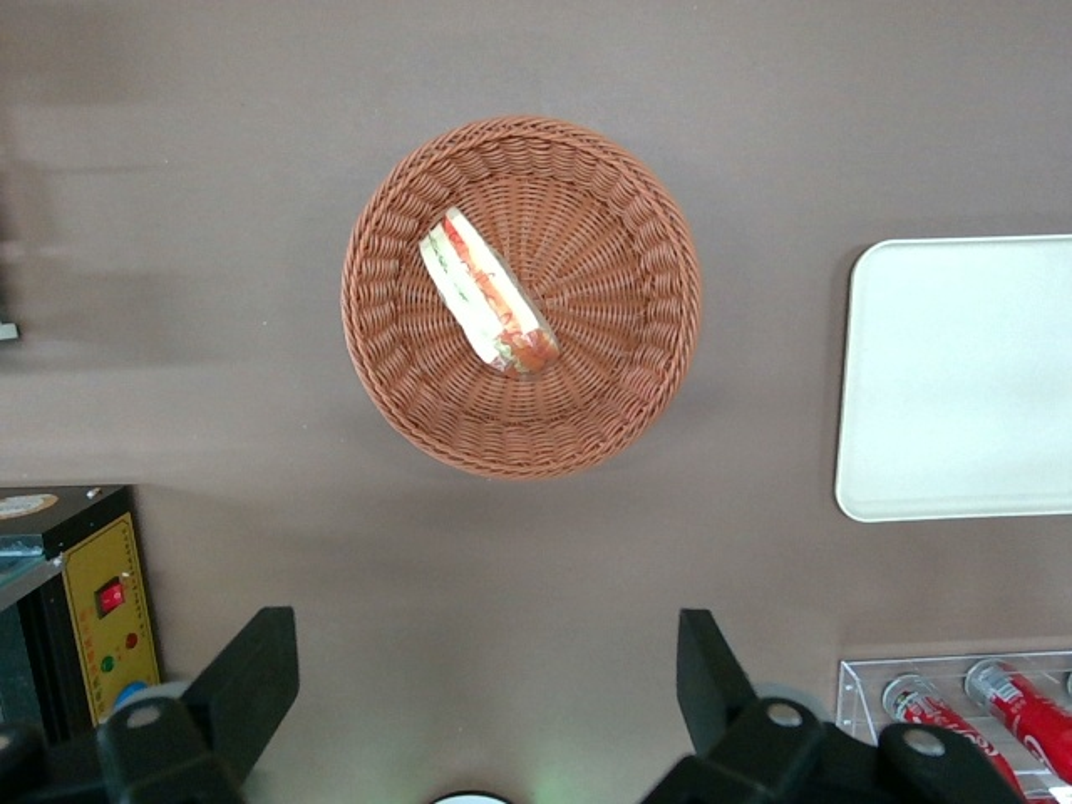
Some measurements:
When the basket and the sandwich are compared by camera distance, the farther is the basket.
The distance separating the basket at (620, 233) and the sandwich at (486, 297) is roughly 15.1 centimeters.
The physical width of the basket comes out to 29.2 centimeters.
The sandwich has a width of 5.3 centimeters.
